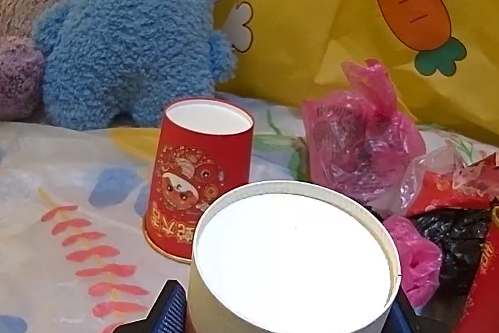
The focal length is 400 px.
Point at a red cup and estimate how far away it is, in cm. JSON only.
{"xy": [204, 148], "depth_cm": 20.5}
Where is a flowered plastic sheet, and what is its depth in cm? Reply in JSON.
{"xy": [5, 222], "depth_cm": 21.7}
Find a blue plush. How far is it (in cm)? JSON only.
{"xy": [135, 43], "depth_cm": 31.1}
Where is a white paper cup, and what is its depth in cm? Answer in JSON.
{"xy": [294, 278], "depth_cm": 9.4}
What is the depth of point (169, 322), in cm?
9.6
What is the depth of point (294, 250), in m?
0.100
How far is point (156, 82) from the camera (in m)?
0.333
